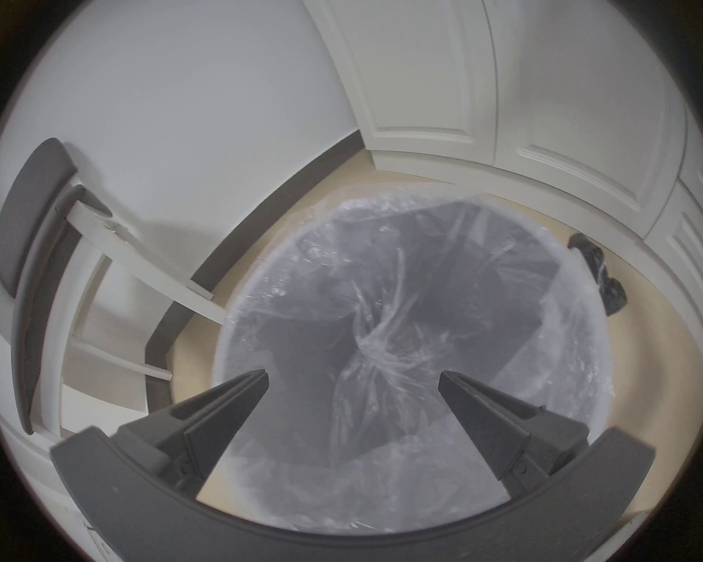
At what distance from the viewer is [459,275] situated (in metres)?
0.135

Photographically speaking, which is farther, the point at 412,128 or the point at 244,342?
the point at 412,128

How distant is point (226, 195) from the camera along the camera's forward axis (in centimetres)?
50.9

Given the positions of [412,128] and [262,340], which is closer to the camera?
[262,340]

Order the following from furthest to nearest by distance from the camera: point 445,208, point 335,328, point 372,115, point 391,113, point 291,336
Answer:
1. point 372,115
2. point 391,113
3. point 335,328
4. point 291,336
5. point 445,208

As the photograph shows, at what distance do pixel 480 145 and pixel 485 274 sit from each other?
0.410 meters

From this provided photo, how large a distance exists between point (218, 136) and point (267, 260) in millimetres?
595

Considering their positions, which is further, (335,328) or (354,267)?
(335,328)

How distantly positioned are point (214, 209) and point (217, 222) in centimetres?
4.3

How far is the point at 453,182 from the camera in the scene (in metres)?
0.464

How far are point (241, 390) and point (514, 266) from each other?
0.525 ft

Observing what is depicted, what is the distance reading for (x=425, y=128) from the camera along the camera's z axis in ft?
1.219

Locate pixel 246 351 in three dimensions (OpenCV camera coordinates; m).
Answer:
(-0.075, 0.050, 0.120)

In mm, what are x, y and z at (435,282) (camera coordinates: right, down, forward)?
(73, 0, 158)

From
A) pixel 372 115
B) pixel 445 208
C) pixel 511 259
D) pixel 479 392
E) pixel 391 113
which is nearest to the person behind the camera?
pixel 479 392

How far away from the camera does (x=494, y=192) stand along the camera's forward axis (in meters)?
0.389

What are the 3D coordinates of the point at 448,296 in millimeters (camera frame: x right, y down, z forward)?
(83, 12, 152)

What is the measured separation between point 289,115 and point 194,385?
3.032 feet

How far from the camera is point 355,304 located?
185 mm

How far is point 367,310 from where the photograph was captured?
19.1 centimetres

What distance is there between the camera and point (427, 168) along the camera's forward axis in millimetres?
485

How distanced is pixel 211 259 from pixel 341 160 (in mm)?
663

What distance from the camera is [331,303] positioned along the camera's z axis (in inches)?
6.66
